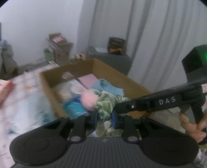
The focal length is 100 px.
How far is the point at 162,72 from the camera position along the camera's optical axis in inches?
39.82

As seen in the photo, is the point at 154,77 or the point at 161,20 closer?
the point at 161,20

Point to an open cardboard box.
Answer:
(130, 82)

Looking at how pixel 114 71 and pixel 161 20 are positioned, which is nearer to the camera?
pixel 114 71

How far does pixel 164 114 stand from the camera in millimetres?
1006

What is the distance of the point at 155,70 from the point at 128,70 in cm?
36.0

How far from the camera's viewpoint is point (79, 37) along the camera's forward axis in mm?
1388

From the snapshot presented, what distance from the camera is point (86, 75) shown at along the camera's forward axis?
473 mm

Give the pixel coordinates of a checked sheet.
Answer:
(23, 98)

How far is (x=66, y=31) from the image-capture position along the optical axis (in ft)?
4.673

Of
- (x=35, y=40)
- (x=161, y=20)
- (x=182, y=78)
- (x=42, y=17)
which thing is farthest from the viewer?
(x=35, y=40)

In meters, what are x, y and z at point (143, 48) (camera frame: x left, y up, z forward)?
(-0.449, 0.466, 1.008)

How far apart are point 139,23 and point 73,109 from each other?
115.4 cm

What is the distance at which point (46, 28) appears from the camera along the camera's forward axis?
49.55 inches

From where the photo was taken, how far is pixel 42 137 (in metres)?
0.052

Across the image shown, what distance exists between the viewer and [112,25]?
3.864 ft

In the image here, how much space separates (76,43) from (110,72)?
130.1 centimetres

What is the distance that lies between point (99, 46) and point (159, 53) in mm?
920

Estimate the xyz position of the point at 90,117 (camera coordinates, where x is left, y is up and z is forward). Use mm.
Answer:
(16, -33, 103)
